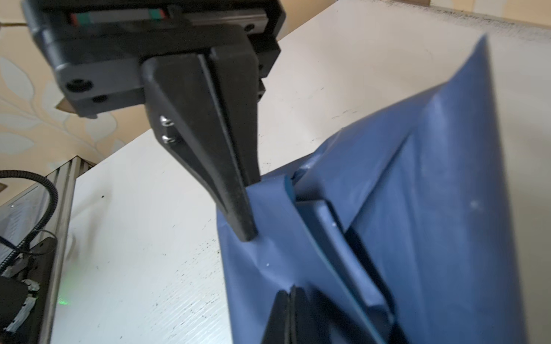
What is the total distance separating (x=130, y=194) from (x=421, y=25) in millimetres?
557

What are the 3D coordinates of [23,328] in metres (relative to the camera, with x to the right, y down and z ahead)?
(-0.313, 0.181, 0.334)

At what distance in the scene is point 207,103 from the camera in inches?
4.06

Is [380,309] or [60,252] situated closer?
[380,309]

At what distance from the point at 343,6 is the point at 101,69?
2.007 feet

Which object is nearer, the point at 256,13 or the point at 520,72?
the point at 256,13

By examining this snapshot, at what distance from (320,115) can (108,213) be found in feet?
1.21

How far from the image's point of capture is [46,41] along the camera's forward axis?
0.290 feet

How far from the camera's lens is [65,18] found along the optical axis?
0.09m

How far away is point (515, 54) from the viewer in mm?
298

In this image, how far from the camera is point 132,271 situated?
1.075 feet

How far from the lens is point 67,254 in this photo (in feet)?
1.32

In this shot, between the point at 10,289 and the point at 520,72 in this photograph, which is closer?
the point at 520,72

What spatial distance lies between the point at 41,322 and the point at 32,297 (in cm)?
3.5

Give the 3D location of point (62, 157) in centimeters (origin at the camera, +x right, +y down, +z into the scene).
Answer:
(-47.5, -3.1, 58.1)

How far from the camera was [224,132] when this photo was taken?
0.11 meters

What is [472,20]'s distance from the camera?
0.36 m
